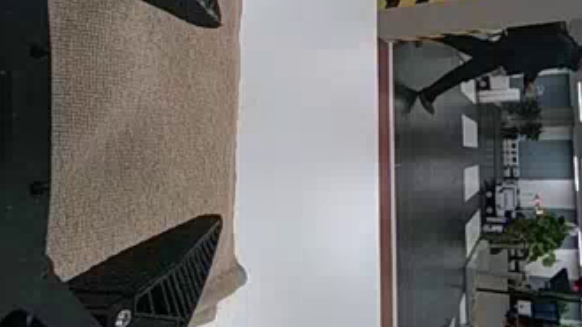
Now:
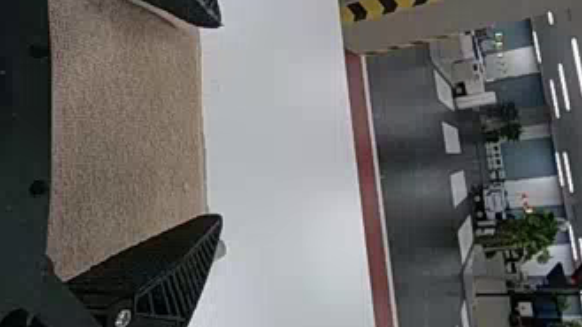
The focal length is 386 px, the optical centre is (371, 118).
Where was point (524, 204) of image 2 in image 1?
[536, 204]
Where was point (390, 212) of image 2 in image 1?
[401, 201]
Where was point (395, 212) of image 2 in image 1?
[406, 201]
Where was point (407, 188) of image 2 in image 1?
[421, 178]
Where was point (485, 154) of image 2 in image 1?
[502, 150]
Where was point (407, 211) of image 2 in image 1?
[418, 200]
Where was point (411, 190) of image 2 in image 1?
[424, 180]
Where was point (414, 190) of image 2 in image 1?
[427, 180]
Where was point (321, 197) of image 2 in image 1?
[343, 205]
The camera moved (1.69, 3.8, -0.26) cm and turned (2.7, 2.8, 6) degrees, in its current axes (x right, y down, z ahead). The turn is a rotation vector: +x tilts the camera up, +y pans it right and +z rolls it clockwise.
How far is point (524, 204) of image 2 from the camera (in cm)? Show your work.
Match in image 1: (536, 204)
Lens distortion: small
Corrected for the turn = (536, 204) rotated by (-2.7, -2.8, -6) degrees = (525, 205)
Disparity in x = 525 - 524 = 1 px, too small to triangulate
Estimated depth ≈ 949.5 cm
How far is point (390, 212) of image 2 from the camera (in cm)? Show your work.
Match in image 1: (401, 201)
Lens distortion: small
Corrected for the turn = (401, 201) rotated by (-2.7, -2.8, -6) degrees = (392, 217)
Disparity in y = 217 - 212 = 5 px, too small to triangulate
Estimated depth ≈ 340.8 cm
